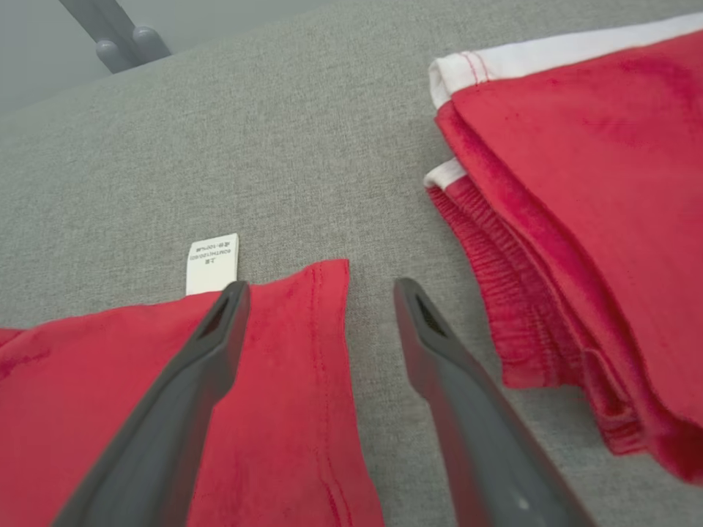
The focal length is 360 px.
Report the point-to-point distance between the point at (333, 415) and the point at (568, 307). [cm]
8.9 cm.
How do the point at (58, 350) and the point at (568, 307) compare, which is closer to the camera?
The point at (568, 307).
Now determine: the point at (70, 440) or the point at (65, 48), which is farther from the camera?
The point at (65, 48).
